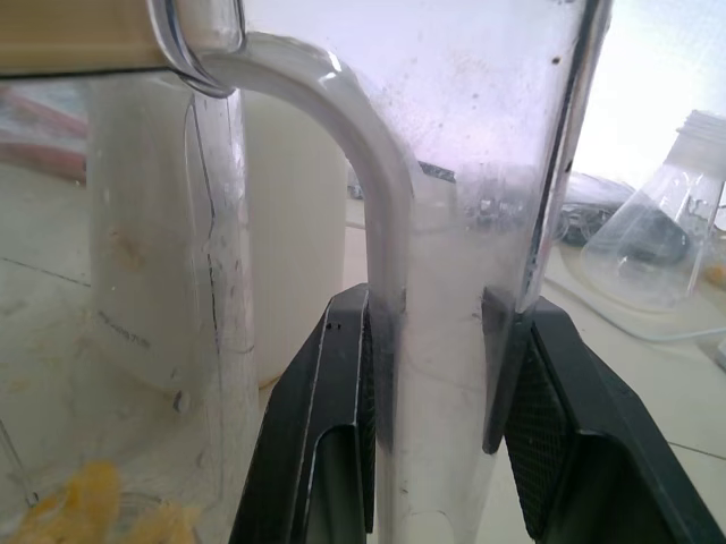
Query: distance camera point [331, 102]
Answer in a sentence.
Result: It's 0.063 m away.
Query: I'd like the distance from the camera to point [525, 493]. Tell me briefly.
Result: 0.069 m.
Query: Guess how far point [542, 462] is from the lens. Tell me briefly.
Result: About 0.064 m.
